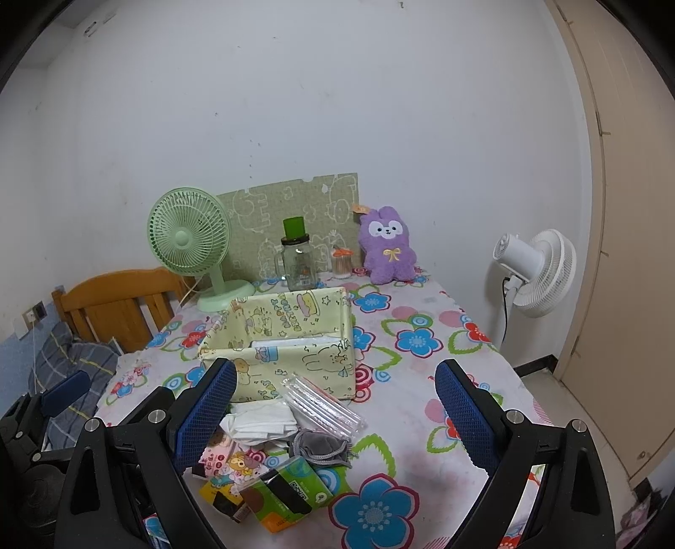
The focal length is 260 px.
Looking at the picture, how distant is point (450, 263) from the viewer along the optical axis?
0.794m

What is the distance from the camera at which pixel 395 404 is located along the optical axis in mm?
301

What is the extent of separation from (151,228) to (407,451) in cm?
65.2

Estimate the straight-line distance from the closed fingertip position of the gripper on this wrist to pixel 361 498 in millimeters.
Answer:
179

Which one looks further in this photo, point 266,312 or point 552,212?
point 552,212

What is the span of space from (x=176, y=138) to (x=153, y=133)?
10.2 centimetres

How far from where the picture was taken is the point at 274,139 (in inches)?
24.73

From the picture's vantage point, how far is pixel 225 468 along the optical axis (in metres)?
0.206

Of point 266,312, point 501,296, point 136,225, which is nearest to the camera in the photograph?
point 266,312

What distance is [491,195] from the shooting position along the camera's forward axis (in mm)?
707

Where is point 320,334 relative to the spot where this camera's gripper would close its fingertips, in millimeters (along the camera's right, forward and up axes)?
(-27, 309, -41)

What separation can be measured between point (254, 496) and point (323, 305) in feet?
0.990

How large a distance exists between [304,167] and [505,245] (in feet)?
2.021

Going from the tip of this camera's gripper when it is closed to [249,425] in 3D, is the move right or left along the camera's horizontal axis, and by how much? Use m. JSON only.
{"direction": "left", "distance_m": 0.088}

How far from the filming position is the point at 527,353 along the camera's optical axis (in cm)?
99.2

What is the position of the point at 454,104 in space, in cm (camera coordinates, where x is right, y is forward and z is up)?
(36.5, 59.0, 56.7)

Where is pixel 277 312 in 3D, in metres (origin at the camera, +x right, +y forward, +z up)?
(-0.097, 0.426, -0.039)

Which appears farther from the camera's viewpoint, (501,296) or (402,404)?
(501,296)

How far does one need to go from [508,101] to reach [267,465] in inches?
44.41

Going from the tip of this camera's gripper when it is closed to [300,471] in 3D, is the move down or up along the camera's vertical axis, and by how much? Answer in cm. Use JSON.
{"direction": "down", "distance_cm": 12.8}

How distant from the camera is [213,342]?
32.6cm

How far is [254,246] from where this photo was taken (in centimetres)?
75.0

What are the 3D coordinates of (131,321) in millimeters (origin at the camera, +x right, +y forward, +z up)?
(-811, 794, -128)

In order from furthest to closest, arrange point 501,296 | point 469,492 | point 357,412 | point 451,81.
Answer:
point 501,296 → point 451,81 → point 357,412 → point 469,492

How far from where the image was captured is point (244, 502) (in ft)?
0.576

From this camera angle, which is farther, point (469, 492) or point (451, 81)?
point (451, 81)

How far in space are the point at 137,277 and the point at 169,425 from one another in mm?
930
